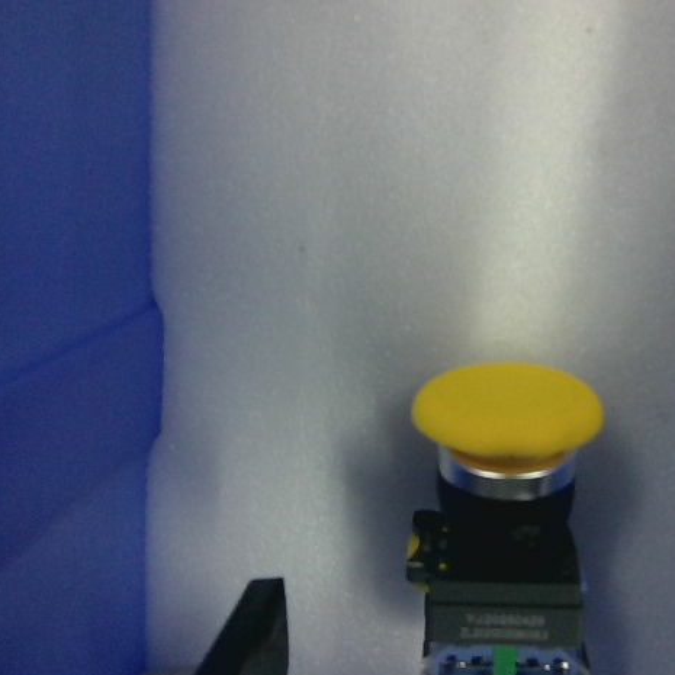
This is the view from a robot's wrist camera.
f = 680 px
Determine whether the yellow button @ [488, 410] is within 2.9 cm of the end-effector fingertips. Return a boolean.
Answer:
False
